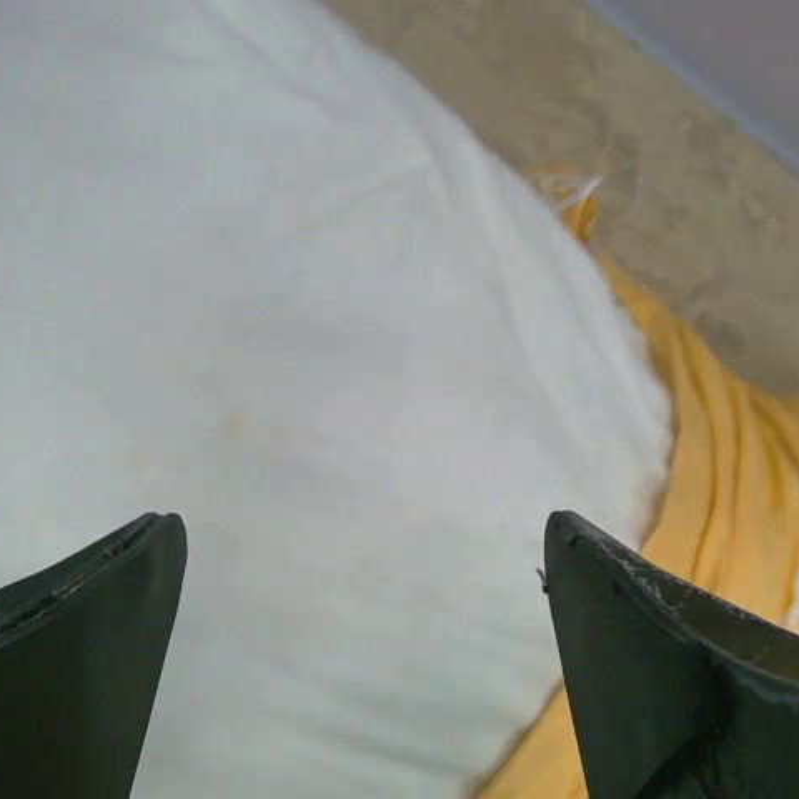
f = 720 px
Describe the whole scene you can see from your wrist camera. A big, soft-looking white item, perhaps a pillow or cushion, fills most of the view, with a few faint yellowish marks on it. Wrinkled yellow-orange fabric lies along its right side, and beyond it is a mottled brownish surface with a grey area in the top right corner. Two dark gripper fingers reach in from the lower left and lower right.
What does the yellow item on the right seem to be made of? Soft fabric
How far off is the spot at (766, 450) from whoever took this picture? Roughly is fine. Approx. 14in.
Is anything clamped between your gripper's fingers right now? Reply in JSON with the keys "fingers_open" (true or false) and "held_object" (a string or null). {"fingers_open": true, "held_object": null}
